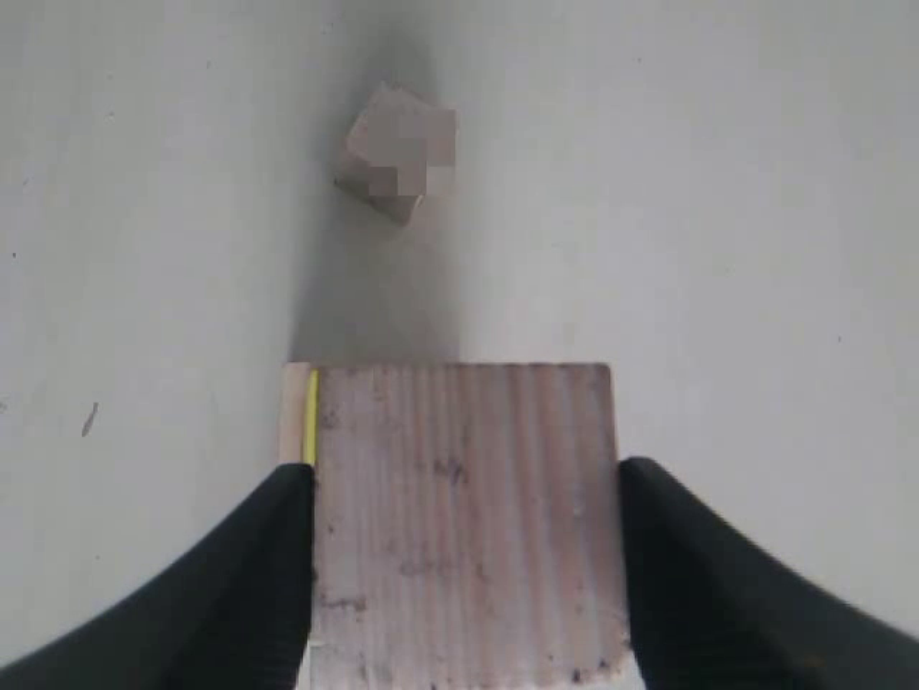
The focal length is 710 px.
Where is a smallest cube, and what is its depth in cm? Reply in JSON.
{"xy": [397, 158], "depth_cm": 30.3}
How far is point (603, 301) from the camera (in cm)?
35.6
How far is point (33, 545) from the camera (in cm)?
27.8
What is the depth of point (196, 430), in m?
0.301
